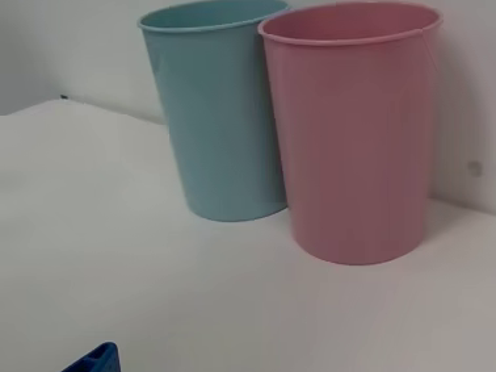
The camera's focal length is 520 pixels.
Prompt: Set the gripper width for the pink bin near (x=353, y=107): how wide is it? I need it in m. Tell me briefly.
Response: Side to side, the width of the pink bin near (x=353, y=107) is about 0.142 meters.

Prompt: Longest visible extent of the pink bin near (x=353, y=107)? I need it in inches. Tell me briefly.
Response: The estimated length of the pink bin near (x=353, y=107) is 10.3 inches.

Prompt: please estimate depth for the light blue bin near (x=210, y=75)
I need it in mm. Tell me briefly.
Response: The light blue bin near (x=210, y=75) sits 502 millimeters from the camera.

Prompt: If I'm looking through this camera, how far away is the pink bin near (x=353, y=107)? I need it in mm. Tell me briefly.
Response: Relative to the camera, the pink bin near (x=353, y=107) sits at a depth of 424 millimeters.

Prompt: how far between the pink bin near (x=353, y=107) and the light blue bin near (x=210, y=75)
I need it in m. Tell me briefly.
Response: Straight-line distance, the pink bin near (x=353, y=107) to the light blue bin near (x=210, y=75): 0.160 meters.

